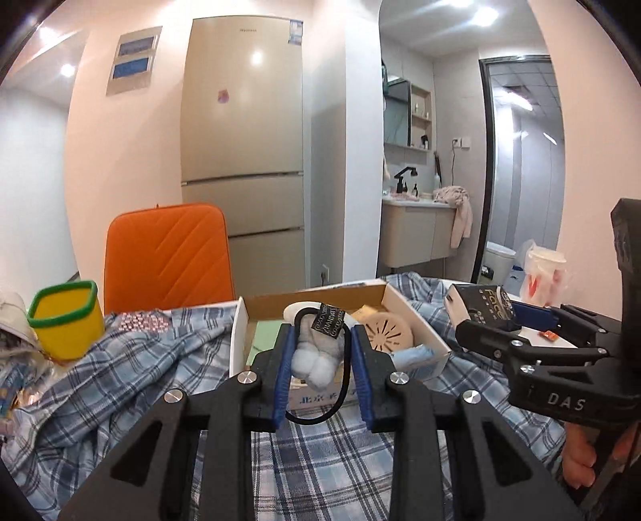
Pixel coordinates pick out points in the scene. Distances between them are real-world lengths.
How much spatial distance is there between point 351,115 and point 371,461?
1.31m

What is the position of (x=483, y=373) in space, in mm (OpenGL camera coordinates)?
(199, -129, -231)

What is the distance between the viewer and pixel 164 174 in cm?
114.7

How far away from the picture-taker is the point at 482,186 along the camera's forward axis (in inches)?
61.70

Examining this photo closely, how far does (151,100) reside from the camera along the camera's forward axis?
94.0cm

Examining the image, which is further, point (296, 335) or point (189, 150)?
point (189, 150)

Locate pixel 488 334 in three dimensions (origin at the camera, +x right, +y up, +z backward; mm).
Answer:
(102, -41, -119)

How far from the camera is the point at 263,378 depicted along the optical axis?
0.08 metres

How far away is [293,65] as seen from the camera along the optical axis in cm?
80.7

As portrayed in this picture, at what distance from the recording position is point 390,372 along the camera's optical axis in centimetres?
8.6

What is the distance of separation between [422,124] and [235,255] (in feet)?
6.05

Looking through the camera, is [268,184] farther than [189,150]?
Yes

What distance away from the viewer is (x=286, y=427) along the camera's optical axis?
20.0 centimetres

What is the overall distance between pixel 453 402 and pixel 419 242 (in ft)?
5.25

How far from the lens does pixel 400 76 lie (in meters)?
1.51

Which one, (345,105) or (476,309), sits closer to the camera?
(476,309)

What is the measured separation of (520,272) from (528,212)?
2.805 ft
